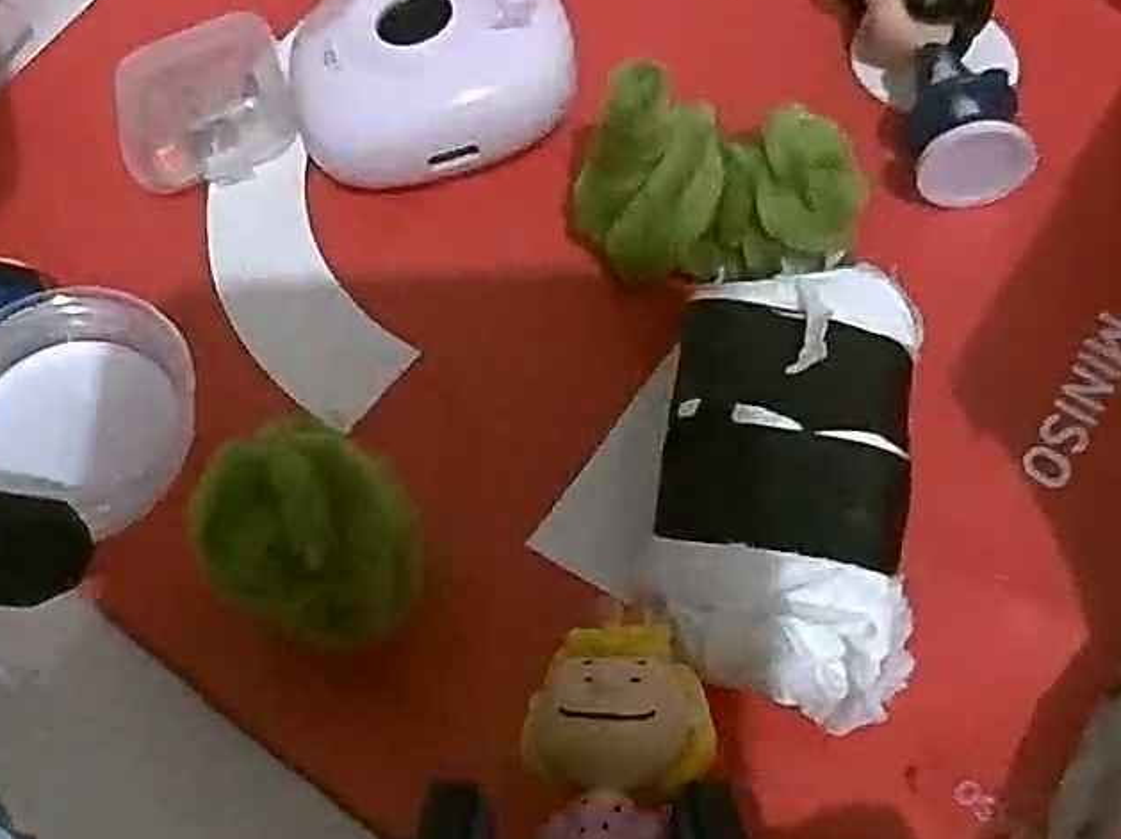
Query: With 12 o'clock as straight ahead, which is closer to the direction of the cylindrical roll for a viewer in front of the camera looking back at it: 3 o'clock or 9 o'clock? Format: JSON
Result: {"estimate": "9 o'clock"}
Query: To push the cylindrical roll toward the fuzzy green ball, should I put my hand on the right or left side of the cylindrical roll, as seen from the camera? Format: JSON
Result: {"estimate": "right"}
Query: If a zoomed-in crop is centered on the dark-haired figurine seen at (927, 70) and I want it on the fuzzy green ball instead, which way do I slide the crop, left or right? Format: JSON
Result: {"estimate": "left"}
Query: If this photo were printed on thin paper and viewed from the front, which side would the dark-haired figurine seen at (927, 70) be on, right or left? Format: JSON
Result: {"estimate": "right"}
